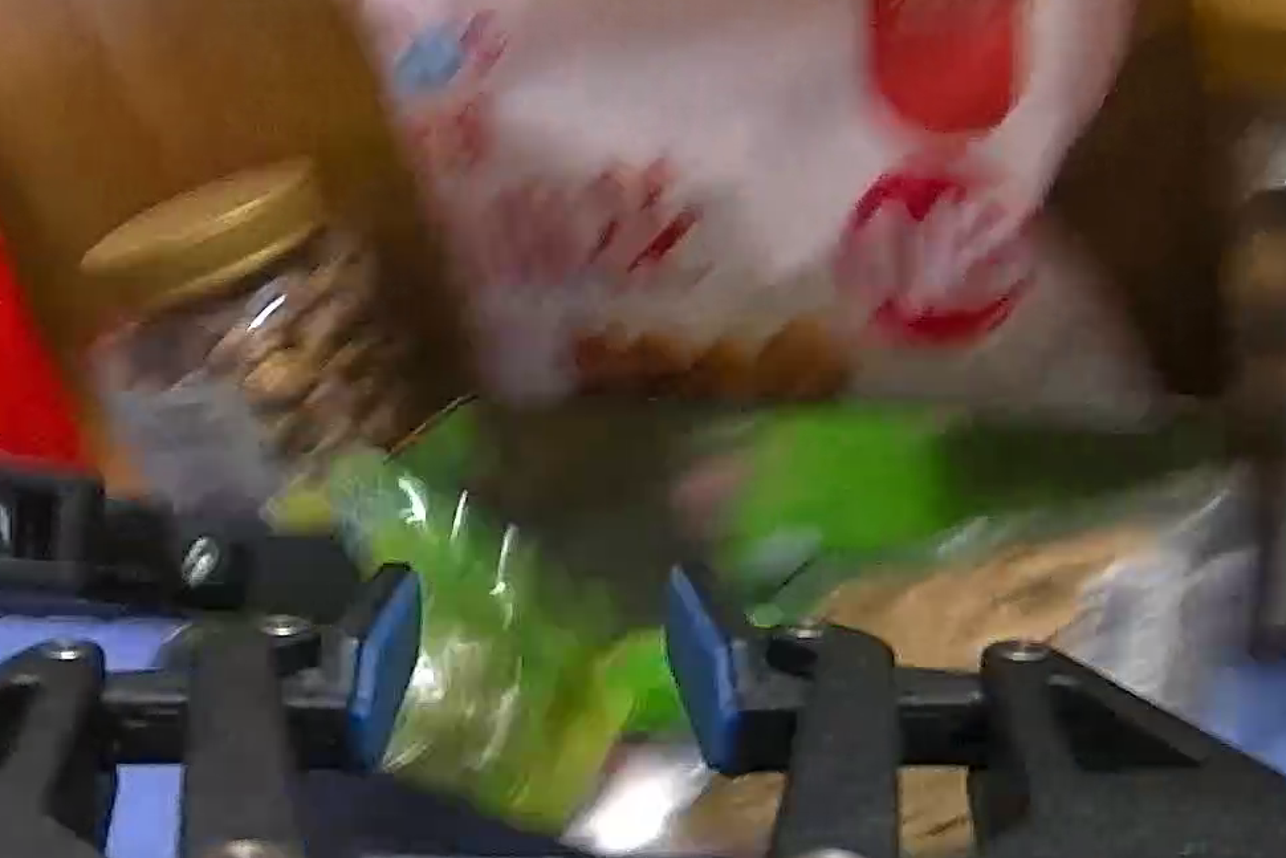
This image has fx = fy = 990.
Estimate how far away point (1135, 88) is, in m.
0.209
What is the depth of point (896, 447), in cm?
20.4
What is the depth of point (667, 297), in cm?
24.9
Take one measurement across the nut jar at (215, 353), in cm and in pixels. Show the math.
True size: about 11.0 cm
Edges: (102, 402), (377, 284)
Apparent size = sqrt((377 - 102)^2 + (402 - 284)^2) = 299 px
